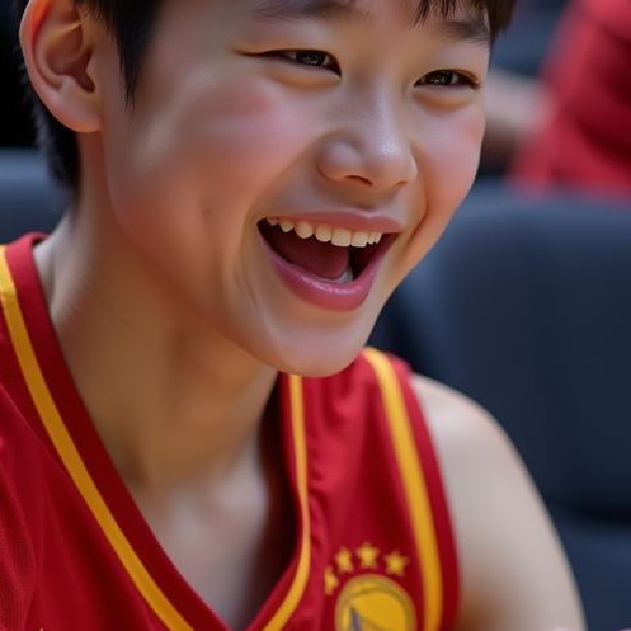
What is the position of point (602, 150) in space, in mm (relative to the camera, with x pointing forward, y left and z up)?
(5059, -347, 200)

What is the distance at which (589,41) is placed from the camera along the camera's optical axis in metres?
5.13

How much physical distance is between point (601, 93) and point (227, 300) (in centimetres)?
288

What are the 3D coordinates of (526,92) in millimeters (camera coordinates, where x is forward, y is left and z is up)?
(6123, -309, 327)

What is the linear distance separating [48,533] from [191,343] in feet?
0.61

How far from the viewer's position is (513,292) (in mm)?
4009

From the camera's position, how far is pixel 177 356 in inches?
93.6

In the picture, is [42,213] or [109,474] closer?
[109,474]

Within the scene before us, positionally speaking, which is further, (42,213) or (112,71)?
(42,213)

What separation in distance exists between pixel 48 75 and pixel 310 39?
0.82 ft

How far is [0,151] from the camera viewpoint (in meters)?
4.88

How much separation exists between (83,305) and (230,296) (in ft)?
0.64

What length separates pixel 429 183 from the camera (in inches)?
87.0

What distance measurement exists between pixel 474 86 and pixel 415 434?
397 millimetres

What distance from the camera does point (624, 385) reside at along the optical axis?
406cm

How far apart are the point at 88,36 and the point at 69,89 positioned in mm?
39

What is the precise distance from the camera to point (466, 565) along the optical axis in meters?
2.56

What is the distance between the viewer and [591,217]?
13.6 ft

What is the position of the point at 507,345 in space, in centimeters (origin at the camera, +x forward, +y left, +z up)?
(397, -18, -3)

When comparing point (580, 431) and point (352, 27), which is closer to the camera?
point (352, 27)

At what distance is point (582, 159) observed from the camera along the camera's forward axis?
5086mm
